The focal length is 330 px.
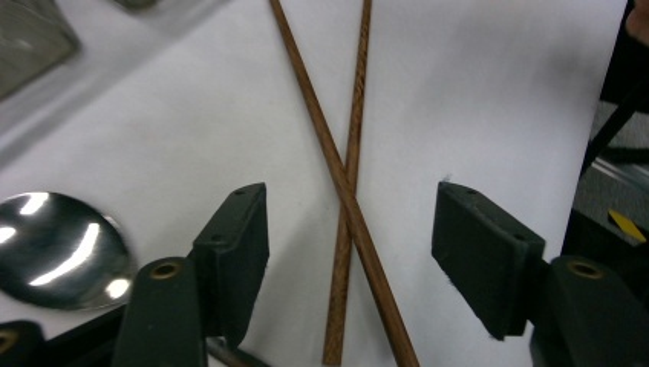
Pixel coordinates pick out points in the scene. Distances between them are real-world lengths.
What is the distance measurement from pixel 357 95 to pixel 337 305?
0.10 metres

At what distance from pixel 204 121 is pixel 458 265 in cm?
12.4

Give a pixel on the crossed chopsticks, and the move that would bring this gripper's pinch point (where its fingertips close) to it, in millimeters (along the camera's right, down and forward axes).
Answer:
[348, 190], offset (1, -5, 35)

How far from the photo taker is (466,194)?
89mm

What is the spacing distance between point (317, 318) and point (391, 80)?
0.424 feet

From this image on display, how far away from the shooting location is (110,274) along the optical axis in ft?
0.39

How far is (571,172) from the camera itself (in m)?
0.17

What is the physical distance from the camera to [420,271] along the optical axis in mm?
140

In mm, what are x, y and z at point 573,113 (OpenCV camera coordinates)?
(146, -41, 193)

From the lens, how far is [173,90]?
16.0 cm

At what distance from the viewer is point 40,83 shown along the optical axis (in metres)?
0.15

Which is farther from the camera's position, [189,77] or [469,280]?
[189,77]

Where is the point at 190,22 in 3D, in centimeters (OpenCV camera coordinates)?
(-7.3, -8.8, 17.9)

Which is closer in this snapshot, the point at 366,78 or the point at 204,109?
the point at 204,109

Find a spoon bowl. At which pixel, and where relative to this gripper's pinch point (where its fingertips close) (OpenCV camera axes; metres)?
[52,253], offset (-0.103, 0.016, 0.000)

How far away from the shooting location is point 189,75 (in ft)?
0.54

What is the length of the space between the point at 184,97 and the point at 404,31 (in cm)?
13.4

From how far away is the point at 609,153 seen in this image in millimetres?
1030

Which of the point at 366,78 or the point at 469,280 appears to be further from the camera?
the point at 366,78
